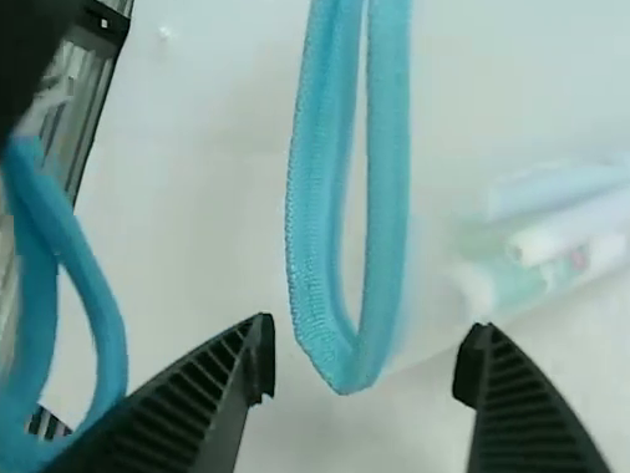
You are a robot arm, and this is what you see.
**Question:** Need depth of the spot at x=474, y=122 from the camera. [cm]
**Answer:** approx. 34.4 centimetres

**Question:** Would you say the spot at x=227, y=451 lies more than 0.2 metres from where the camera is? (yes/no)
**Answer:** no

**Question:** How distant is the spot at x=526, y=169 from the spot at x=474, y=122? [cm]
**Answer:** approx. 4.5 centimetres

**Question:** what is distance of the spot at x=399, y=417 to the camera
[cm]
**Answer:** approx. 33.6 centimetres

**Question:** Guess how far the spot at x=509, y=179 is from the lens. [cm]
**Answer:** approx. 32.5 centimetres

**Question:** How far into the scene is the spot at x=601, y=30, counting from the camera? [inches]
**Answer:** approx. 12.2 inches

